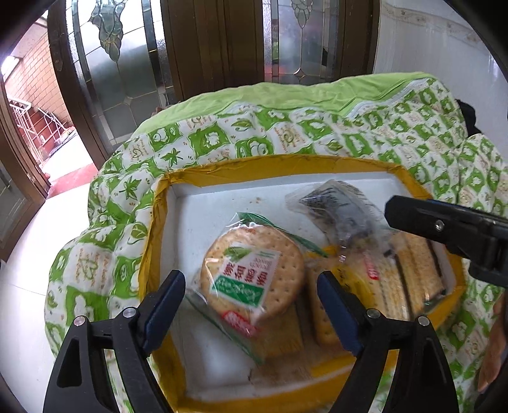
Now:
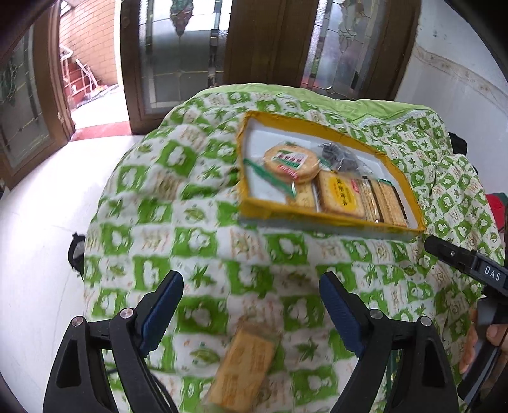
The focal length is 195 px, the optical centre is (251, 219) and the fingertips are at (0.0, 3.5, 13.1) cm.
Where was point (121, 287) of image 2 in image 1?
out of view
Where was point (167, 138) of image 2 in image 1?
[63, 282]
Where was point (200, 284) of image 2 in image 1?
out of view
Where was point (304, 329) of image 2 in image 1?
out of view
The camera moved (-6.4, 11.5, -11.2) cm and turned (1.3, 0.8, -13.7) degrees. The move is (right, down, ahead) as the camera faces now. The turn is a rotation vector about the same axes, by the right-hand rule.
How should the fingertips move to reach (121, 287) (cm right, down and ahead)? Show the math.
Match in image 1: out of view, so can't triangulate
Depth ≈ 15.3 cm
Right of the camera ≈ -12.9 cm
Down from the camera ≈ 6.7 cm
From the fingertips = (right, down, depth) - fingertips = (-12.9, 6.7, 15.3) - (0.0, 3.5, 13.1) = (-12.9, 3.2, 2.2) cm
Is that point where the fingertips would close? no
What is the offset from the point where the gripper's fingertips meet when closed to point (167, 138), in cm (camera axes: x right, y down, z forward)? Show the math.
Match in image 1: (63, 282)
Lens distortion: too large to triangulate
Depth ≈ 20.8 cm
Right of the camera ≈ -10.3 cm
Down from the camera ≈ -9.9 cm
From the fingertips = (right, down, depth) - fingertips = (-10.3, -9.9, 20.8) - (0.0, 3.5, 13.1) = (-10.3, -13.4, 7.7) cm
Is that point where the fingertips would close? no
